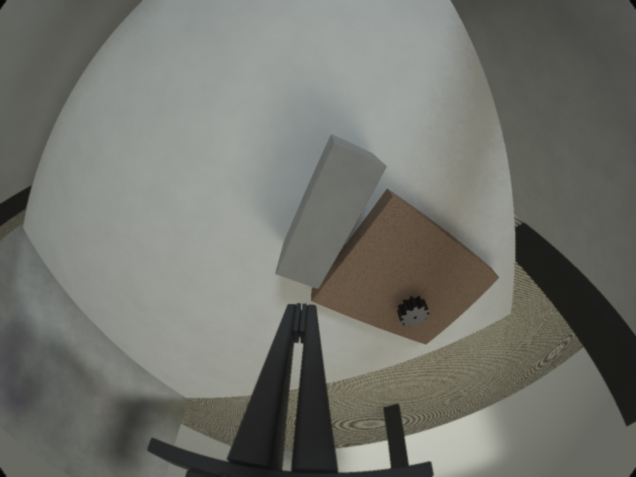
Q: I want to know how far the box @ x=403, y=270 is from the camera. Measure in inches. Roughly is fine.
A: 12
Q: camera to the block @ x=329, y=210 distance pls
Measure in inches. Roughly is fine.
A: 9
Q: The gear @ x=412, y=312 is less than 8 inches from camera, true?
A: no
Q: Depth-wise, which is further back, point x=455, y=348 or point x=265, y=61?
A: point x=455, y=348
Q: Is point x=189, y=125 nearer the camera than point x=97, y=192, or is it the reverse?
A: point x=189, y=125
